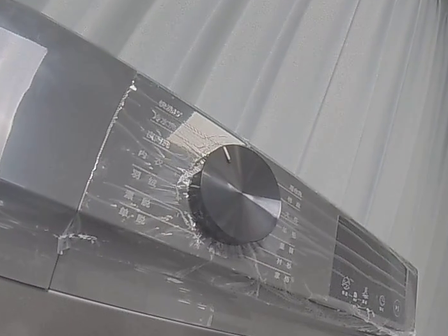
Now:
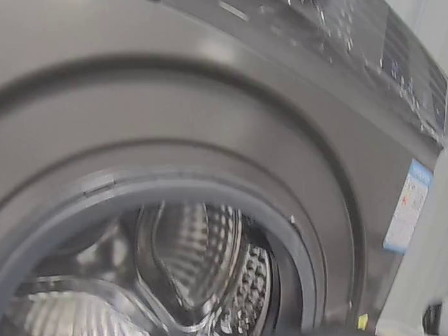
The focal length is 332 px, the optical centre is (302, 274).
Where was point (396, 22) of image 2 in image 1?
[348, 227]
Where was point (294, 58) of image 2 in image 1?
[222, 317]
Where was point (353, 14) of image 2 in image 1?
[295, 241]
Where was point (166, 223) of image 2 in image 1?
out of view
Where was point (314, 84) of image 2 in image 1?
out of view
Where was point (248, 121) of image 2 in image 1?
out of view
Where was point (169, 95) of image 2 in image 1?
out of view
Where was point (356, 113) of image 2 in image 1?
out of view
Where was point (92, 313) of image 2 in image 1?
out of view
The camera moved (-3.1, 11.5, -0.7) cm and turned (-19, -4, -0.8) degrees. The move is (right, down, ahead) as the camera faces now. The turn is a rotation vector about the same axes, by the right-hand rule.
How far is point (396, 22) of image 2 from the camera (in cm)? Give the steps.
Same point in image 1: (348, 227)
Lens distortion: too large to triangulate
Depth by eye ~ 27.4 cm
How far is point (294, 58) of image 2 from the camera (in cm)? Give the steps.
Same point in image 1: (222, 317)
Lens distortion: too large to triangulate
Depth by eye ~ 21.8 cm
